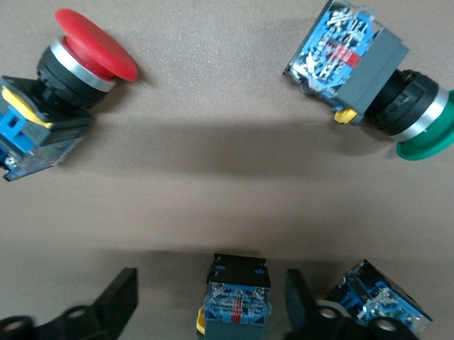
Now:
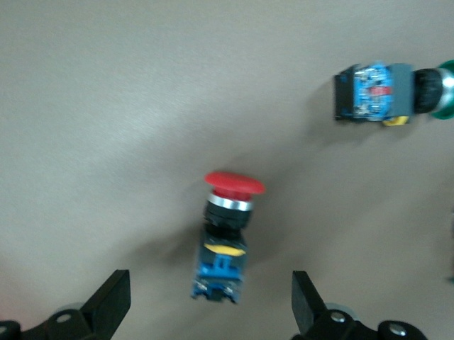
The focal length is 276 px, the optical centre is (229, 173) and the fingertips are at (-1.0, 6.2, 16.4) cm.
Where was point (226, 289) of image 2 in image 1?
[7, 159]
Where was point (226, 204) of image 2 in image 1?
[68, 62]
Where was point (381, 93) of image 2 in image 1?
[345, 58]
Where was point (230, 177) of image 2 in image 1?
[90, 31]
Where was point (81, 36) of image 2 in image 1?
out of view
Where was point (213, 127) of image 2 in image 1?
out of view
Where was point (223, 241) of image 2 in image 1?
[30, 98]
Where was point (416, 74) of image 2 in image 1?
[406, 71]
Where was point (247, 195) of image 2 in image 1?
[104, 72]
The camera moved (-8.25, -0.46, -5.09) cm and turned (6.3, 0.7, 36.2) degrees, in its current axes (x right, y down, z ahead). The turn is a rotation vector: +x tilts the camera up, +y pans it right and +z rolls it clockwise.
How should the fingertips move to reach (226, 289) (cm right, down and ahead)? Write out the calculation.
Same point in image 1: (7, 159)
Lens distortion: small
Without the rotation = (7, 159) rotated by (-6.3, -0.7, -36.2) degrees = (41, 328)
Disparity in x = 41 − 226 = -185 px
Pixels from centre = 41 − 229 = -188 px
Depth = (focal length × move right − pixels from centre × move ahead) ÷ disparity = (276 × (-8.25) − (-188) × (-5.09)) ÷ (-185) = (-2277 − 956.92) ÷ (-185) = -3233.92 ÷ (-185) = 17.5 cm
Right of the camera = (x − centre x) × depth ÷ focal length = (226 − 229) × 17.5 ÷ 276 = -0.2 cm
Down from the camera = (y − centre y) × depth ÷ focal length = (289 − 173) × 17.5 ÷ 276 = 7.4 cm
Offset = (right, down, depth) − fingertips = (-0.2, 7.4, 17.5) − (-1.0, 6.2, 16.4) = (0.8, 1.2, 1.1) cm
If I closed now, would that point be between the fingertips? maybe
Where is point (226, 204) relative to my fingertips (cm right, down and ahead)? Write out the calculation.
Same point in image 1: (68, 62)
Lens distortion: small
Without the rotation = (68, 62) rotated by (-6.3, -0.7, -36.2) degrees = (41, 208)
Disparity in x = 41 − 226 = -185 px
Pixels from centre = 41 − 229 = -188 px
Depth = (focal length × move right − pixels from centre × move ahead) ÷ disparity = (276 × (-8.25) − (-188) × (-5.09)) ÷ (-185) = (-2277 − 956.92) ÷ (-185) = -3233.92 ÷ (-185) = 17.5 cm
Right of the camera = (x − centre x) × depth ÷ focal length = (226 − 229) × 17.5 ÷ 276 = -0.2 cm
Down from the camera = (y − centre y) × depth ÷ focal length = (204 − 173) × 17.5 ÷ 276 = 2.0 cm
Offset = (right, down, depth) − fingertips = (-0.2, 2.0, 17.5) − (-1.0, 6.2, 16.4) = (0.8, -4.2, 1.1) cm
If I closed now, would that point be between the fingertips? no
